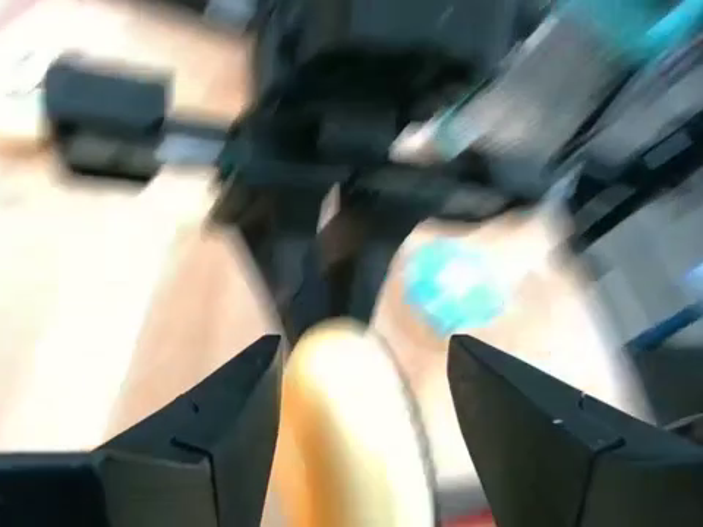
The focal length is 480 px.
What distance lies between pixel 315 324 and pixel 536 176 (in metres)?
0.107

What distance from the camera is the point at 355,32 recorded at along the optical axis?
0.414 feet

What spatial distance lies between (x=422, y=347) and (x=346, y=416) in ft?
0.868

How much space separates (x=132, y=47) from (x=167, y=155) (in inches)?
14.55

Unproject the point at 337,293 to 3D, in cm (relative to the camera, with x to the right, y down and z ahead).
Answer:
(-0.5, 1.1, 17.0)

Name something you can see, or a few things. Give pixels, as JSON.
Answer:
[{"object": "donut", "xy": [352, 423]}]

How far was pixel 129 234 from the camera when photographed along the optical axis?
12.46 inches

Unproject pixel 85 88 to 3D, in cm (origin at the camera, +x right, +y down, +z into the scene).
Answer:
(-7.2, -4.8, 12.4)

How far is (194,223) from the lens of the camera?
0.347 meters

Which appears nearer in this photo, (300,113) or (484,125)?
(300,113)

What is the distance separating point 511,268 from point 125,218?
0.362 m

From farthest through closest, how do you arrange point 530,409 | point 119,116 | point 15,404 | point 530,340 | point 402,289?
point 530,340 > point 402,289 > point 15,404 > point 119,116 > point 530,409

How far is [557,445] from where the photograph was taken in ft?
0.222

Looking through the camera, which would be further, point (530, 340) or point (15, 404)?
point (530, 340)

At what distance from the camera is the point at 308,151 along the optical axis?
16.3 cm

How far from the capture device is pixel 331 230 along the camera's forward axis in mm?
189

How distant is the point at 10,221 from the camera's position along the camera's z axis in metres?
0.284

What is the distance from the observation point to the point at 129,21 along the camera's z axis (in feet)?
1.539
